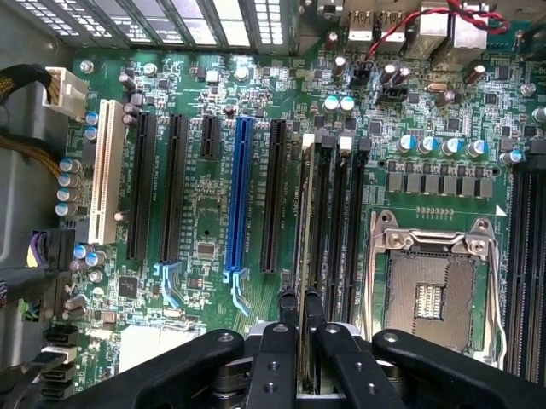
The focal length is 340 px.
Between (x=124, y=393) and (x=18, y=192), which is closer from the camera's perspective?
(x=124, y=393)

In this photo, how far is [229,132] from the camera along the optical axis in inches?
8.16

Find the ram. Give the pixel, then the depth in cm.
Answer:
(304, 213), 20.2 cm

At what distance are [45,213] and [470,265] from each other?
0.257 metres

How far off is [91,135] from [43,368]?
13.9cm

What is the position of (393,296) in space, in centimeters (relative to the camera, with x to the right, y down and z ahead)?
(7.1, 5.2, 19.6)

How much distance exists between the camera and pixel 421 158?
199 mm

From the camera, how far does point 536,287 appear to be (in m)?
0.191

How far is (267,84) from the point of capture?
207 millimetres

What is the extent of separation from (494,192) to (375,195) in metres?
0.069

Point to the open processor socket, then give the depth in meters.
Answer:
(430, 290), 0.195 meters

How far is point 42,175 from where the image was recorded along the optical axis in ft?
0.660

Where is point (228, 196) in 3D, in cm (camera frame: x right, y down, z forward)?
(-2.7, -0.7, 20.6)

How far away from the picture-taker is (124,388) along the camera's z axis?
7.8cm

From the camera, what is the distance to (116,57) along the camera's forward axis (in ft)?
0.694

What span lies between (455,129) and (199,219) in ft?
0.537

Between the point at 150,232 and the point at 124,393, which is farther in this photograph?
the point at 150,232

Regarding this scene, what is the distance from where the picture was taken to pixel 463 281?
19.4cm

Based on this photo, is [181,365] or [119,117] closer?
[181,365]
